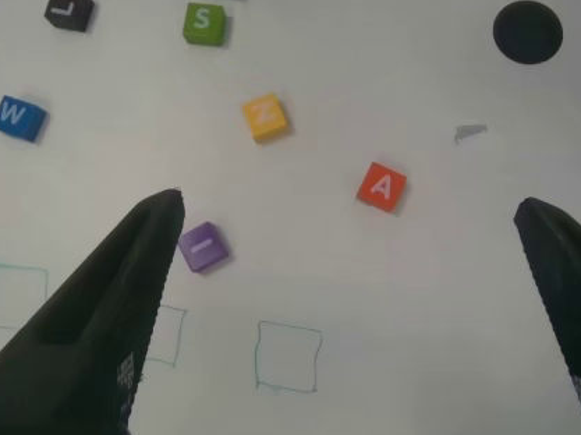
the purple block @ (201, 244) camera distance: 35.0cm
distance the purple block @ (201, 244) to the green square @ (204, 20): 18.7cm
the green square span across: 3.5cm
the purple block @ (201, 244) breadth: 3.1cm
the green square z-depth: 37.5cm
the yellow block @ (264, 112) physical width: 2.9cm
